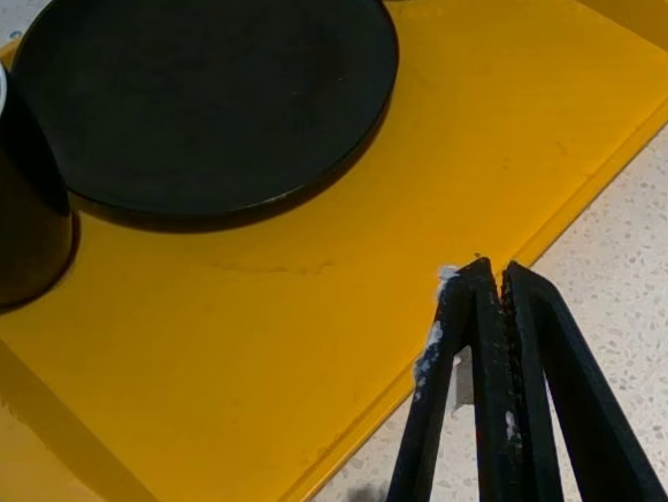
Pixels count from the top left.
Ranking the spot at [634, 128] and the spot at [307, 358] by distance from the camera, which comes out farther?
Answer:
The spot at [634, 128].
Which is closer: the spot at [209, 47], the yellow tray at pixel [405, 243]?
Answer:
The yellow tray at pixel [405, 243].
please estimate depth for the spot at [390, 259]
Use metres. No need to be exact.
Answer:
0.36 m.
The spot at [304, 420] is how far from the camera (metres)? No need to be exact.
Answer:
0.32 m.
